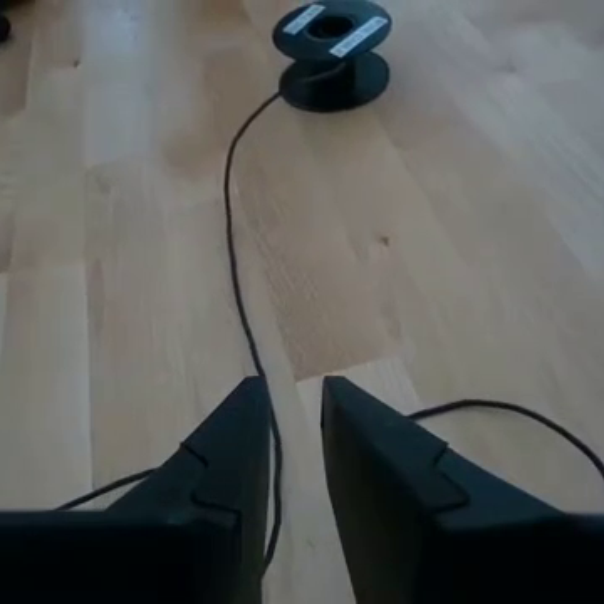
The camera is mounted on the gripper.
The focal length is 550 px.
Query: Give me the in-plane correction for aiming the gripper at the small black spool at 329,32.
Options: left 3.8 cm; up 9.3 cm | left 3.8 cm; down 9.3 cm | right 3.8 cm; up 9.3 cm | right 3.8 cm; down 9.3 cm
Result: right 3.8 cm; up 9.3 cm
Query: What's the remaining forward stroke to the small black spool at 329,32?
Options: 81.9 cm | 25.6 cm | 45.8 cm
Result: 25.6 cm
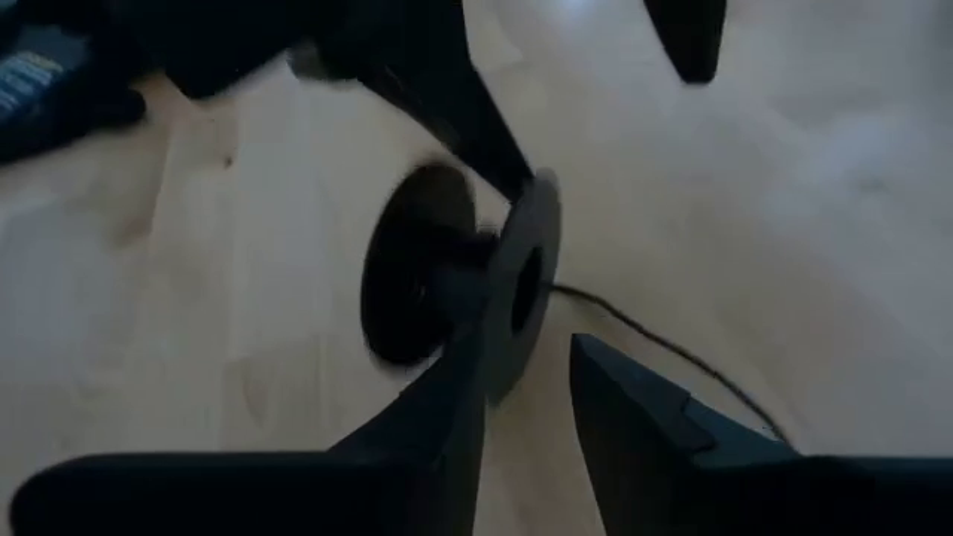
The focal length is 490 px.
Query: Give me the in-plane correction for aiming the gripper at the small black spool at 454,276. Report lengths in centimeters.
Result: Left 1.8 cm; up 0.9 cm
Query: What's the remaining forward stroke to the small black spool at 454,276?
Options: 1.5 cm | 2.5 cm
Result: 2.5 cm
